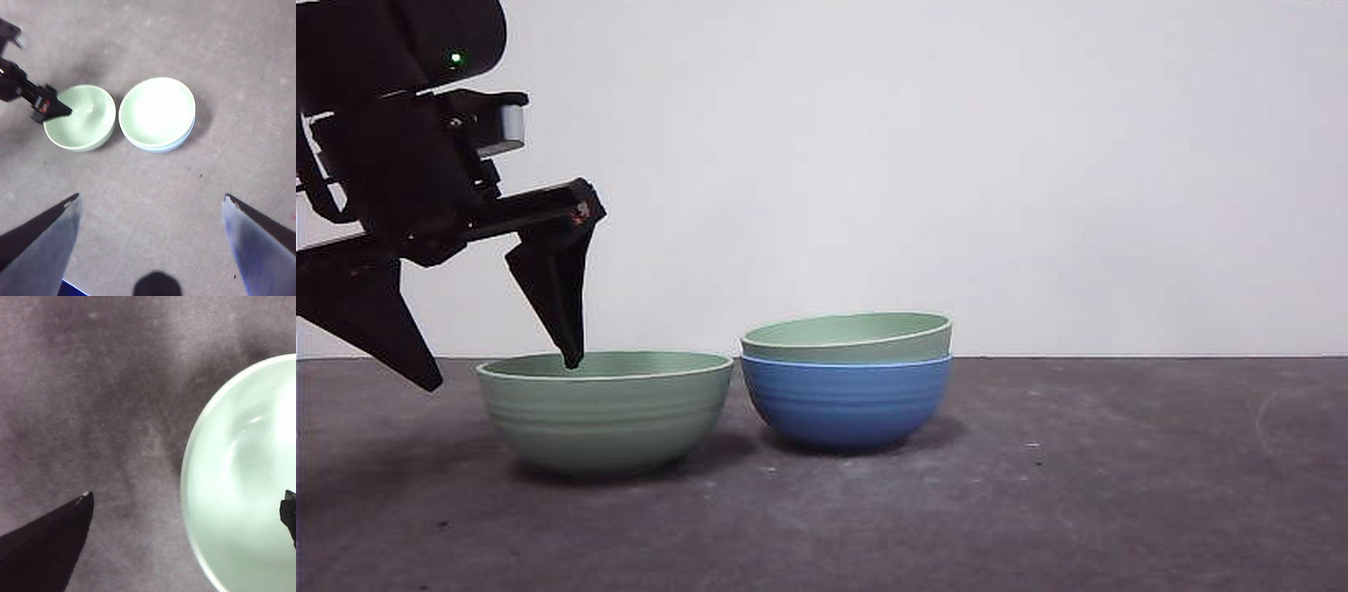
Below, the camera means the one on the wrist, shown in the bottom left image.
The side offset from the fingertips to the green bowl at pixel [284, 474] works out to 6.7 cm to the right.
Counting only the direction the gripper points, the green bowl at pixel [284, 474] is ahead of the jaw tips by 6.4 cm.
